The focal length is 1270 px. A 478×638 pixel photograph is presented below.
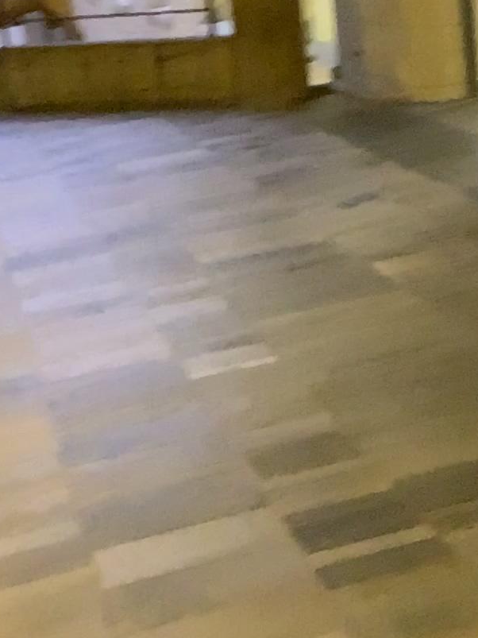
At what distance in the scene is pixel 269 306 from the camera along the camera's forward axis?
15.1ft

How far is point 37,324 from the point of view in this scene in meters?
4.76

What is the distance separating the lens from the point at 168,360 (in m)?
4.25

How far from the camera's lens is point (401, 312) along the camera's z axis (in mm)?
4346

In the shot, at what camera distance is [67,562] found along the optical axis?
3.02m

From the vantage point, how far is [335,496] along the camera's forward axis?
3160mm

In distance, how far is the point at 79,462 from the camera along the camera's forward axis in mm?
3574
